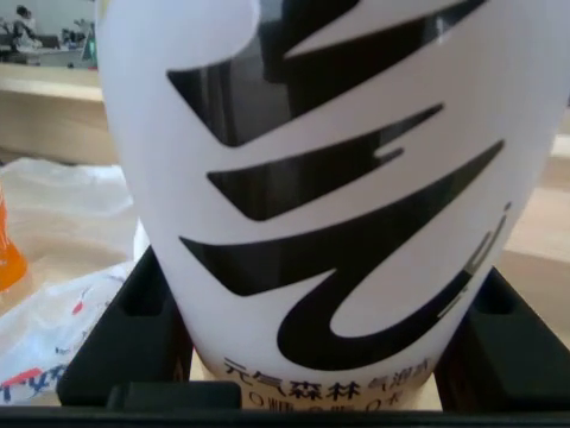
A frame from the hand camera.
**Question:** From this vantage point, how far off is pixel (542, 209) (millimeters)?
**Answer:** Approx. 460 millimeters.

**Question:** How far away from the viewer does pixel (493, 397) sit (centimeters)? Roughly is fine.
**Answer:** Approx. 7 centimeters.

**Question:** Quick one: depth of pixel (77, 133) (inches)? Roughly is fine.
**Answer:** Approx. 29 inches.

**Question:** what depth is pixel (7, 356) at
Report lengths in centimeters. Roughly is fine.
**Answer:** Approx. 28 centimeters.

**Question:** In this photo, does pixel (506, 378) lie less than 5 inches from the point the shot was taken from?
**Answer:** Yes.

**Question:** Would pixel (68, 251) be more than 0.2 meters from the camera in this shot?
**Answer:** Yes.

